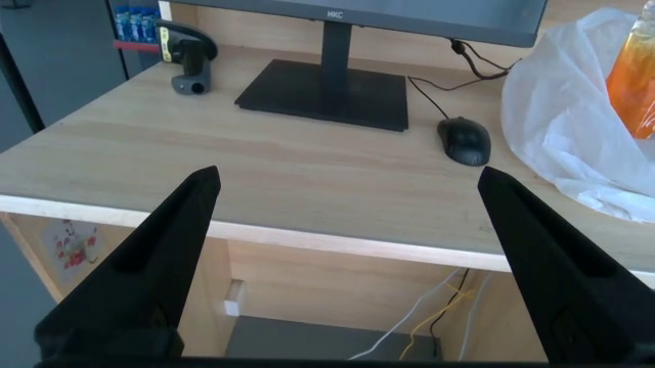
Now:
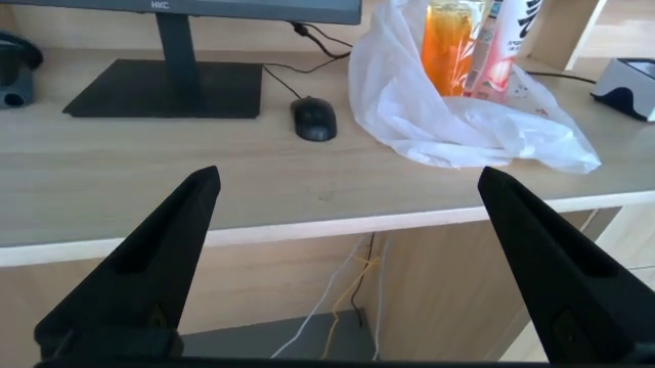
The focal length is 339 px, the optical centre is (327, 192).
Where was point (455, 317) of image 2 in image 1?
out of view
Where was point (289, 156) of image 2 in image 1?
[440, 177]
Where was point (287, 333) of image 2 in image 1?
[361, 344]
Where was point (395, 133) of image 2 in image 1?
[559, 170]
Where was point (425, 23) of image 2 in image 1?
[620, 51]
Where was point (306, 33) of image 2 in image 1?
[462, 51]
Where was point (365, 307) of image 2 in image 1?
[442, 338]
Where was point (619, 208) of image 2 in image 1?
out of view
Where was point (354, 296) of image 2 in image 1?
[434, 324]
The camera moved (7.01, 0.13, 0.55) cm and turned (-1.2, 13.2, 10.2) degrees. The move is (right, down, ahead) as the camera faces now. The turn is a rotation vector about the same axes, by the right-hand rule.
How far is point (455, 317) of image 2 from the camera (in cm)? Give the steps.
In image 1: out of view, so can't triangulate
Estimated depth ≈ 69.7 cm
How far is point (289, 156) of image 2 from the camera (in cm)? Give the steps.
In image 1: (440, 177)
Lens distortion: small
Without the rotation = (440, 177) rotated by (1.2, -13.2, -10.2) degrees = (354, 159)
Shift in x = 354 - 289 = 65 px
Pixels from centre = 354 - 327 = 27 px
Depth = (focal length · move right - pixels from centre · move ahead) / shift = (339 · 7.01 - 27 · 0.55) / 65 = (2376.39 - 14.85) / 65 = 2361.54 / 65 = 36.3 cm
